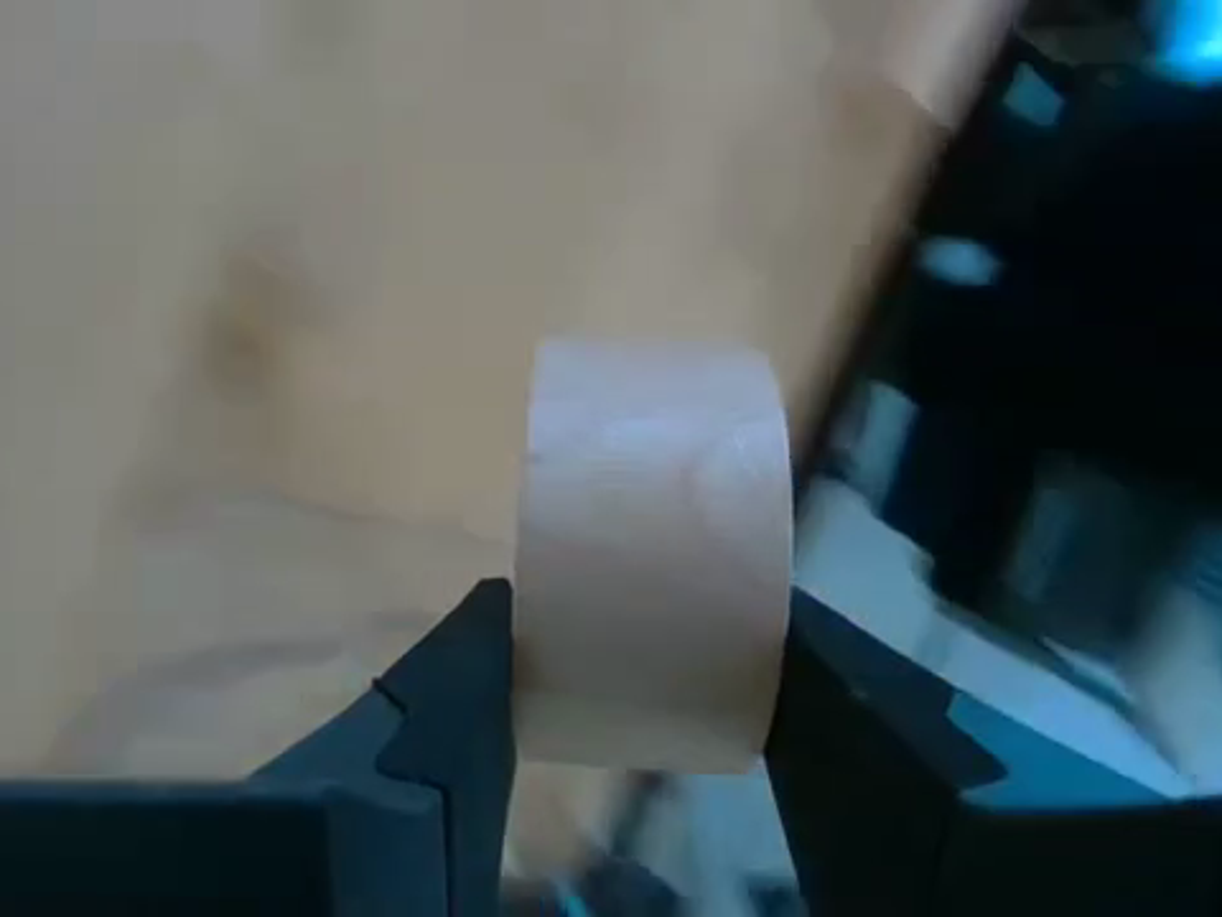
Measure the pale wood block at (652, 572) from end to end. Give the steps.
Physical span ≈ 5.2 cm
Edges: (643, 767), (663, 350)
Span in the image = sqrt((663 - 643)^2 + (767 - 350)^2) = 417 px
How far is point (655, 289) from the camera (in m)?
0.291
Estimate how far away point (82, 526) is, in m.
0.226
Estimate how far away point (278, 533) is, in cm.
25.5
